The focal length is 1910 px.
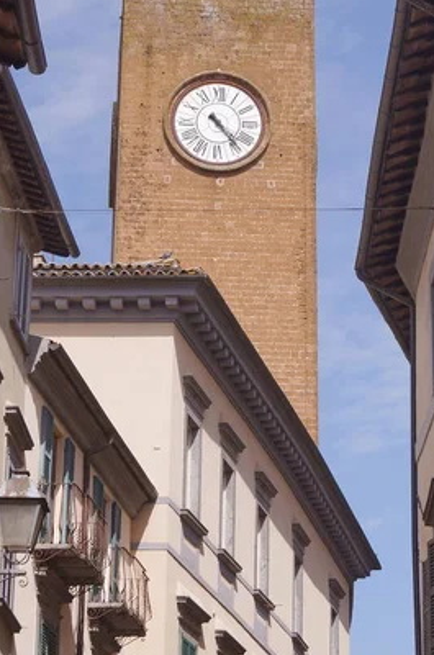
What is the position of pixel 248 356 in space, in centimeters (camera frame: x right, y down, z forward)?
(52, 48, 3176)

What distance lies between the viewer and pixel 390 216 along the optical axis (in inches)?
877

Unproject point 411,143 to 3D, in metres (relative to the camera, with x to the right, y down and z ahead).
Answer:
(2.09, -1.98, 20.51)

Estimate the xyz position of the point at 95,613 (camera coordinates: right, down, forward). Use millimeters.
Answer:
(-1577, 3719, 24855)

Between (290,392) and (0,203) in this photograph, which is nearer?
(0,203)

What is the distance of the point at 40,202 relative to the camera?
791 inches

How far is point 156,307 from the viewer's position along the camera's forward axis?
29177mm

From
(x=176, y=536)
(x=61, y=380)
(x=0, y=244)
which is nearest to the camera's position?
(x=0, y=244)

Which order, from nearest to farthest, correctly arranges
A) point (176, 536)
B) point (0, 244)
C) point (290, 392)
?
point (0, 244), point (176, 536), point (290, 392)

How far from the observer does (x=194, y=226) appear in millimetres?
41865

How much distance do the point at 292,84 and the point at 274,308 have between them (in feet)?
18.9

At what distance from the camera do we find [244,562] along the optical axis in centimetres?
3194

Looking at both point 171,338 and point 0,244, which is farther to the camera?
point 171,338

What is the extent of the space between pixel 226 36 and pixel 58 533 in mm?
23184

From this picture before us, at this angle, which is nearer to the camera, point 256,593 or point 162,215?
point 256,593

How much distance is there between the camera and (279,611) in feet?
112

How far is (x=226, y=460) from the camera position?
31.4 metres

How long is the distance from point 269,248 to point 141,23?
639 cm

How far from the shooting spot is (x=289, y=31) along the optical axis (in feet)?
146

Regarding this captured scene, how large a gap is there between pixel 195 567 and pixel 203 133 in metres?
16.0

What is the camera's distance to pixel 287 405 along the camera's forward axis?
33836 mm

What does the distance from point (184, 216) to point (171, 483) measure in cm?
1453

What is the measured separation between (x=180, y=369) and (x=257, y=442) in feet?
15.8
